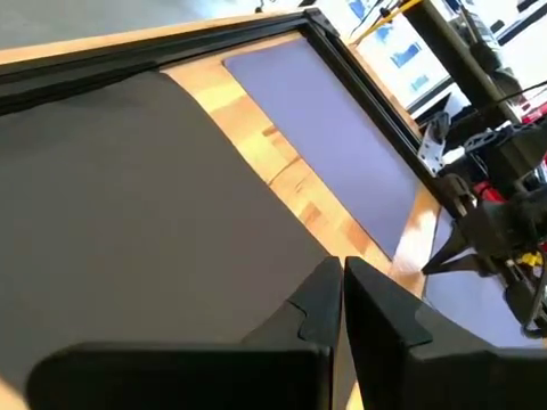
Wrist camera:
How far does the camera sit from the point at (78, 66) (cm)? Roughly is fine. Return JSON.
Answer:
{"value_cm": 27}
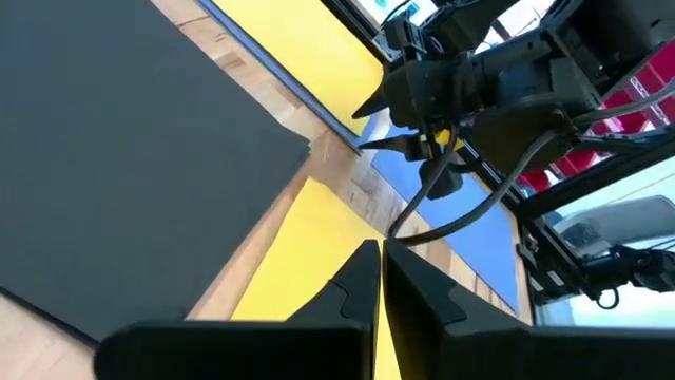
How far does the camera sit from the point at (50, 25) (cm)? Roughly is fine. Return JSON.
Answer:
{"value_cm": 23}
